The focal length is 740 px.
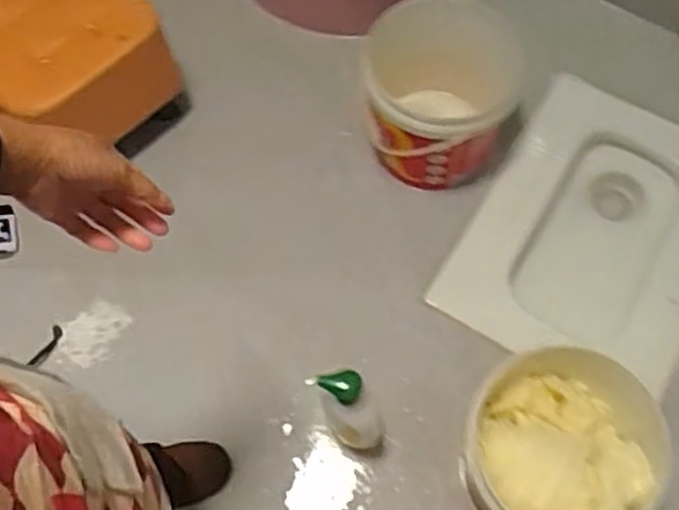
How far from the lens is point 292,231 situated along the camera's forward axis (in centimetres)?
138.5

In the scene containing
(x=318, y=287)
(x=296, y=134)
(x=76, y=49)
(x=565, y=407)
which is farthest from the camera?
(x=296, y=134)

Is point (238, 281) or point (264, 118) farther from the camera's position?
point (264, 118)

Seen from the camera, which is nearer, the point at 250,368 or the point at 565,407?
the point at 565,407

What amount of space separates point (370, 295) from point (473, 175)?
0.986 ft

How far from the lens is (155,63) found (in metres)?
1.28

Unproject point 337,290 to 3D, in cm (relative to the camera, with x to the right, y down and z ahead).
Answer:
(-0.3, 6.3, 130.7)

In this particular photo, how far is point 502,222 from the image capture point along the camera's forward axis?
52.45 inches

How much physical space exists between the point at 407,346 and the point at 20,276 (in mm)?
662

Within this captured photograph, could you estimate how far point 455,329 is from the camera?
125.9 cm

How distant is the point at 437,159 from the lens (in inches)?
49.39

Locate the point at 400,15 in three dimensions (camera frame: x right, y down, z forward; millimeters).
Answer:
(104, -406, 1249)

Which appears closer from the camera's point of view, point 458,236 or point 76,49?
point 76,49

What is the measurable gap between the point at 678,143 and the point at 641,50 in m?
0.25

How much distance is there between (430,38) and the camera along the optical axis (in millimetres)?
1290

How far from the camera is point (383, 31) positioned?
1285 mm

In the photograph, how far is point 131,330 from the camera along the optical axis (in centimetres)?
125.9

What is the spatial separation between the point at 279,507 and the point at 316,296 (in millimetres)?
349

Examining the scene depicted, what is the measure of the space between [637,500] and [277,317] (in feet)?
2.08

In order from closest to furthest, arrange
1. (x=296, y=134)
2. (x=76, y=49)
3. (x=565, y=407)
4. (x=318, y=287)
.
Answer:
(x=565, y=407) < (x=76, y=49) < (x=318, y=287) < (x=296, y=134)

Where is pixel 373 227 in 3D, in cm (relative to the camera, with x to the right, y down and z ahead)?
(6.2, -5.1, 136.7)

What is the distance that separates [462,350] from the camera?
4.093 feet

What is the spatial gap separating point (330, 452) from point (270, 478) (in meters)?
0.10
